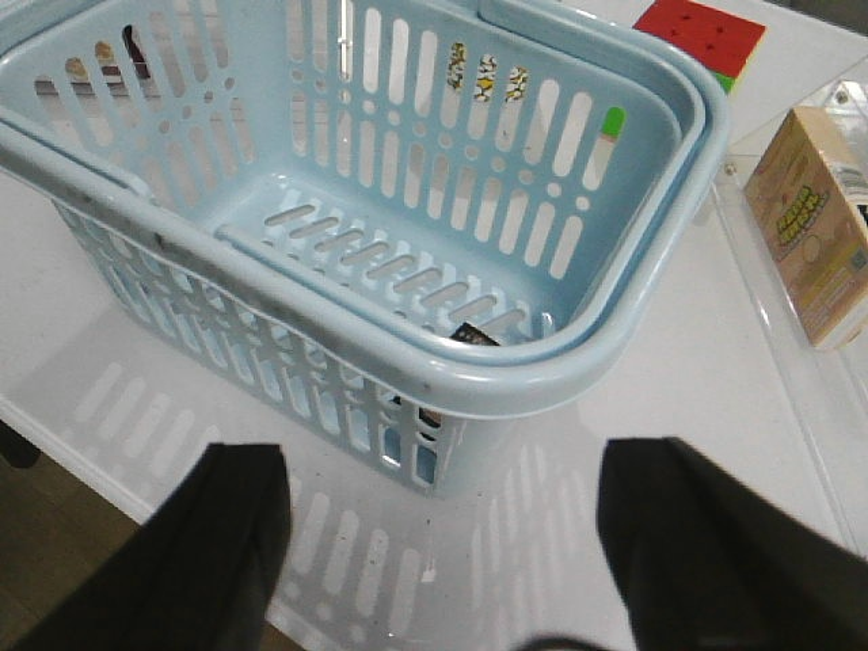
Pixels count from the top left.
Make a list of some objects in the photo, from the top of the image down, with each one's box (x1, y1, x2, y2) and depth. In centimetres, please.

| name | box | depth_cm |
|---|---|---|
| light blue plastic basket | [0, 0, 727, 491] | 48.3 |
| clear plastic container | [715, 61, 868, 556] | 44.2 |
| brown cardboard box | [745, 107, 868, 349] | 46.0 |
| small black object | [450, 321, 499, 346] | 41.1 |
| small black object | [597, 439, 868, 651] | 8.2 |
| small black object | [14, 445, 290, 651] | 8.0 |

